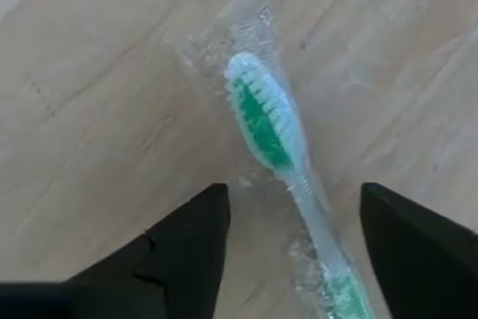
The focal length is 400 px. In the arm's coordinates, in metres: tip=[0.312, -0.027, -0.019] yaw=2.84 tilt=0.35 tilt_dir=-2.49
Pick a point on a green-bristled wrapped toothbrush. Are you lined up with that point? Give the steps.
Green-bristled wrapped toothbrush: at (269, 128)
Going straight down, the gripper lands at: (290, 196)
Gap right in the picture ≈ -0.010 m
Gap up in the picture ≈ 0.020 m
Picture right, in the arm's axes = (cos(yaw), sin(yaw)) = (cos(2.84), sin(2.84)) = (-0.955, 0.297)
Picture up, in the arm's axes = (-sin(yaw), cos(yaw)) = (-0.297, -0.955)
Move = gap right × picture right + gap up × picture up = -0.010 × (-0.955, 0.297) + 0.020 × (-0.297, -0.955) = (0.004, -0.022) m
Goal = tip + move = (0.312, -0.027) + (0.004, -0.022) = (0.316, -0.049) m
Distance to move = √(0.004² + (-0.022)²) = 0.022 m
Lined up (within 0.02 m)? 0.022 ≥ 0.02, so no
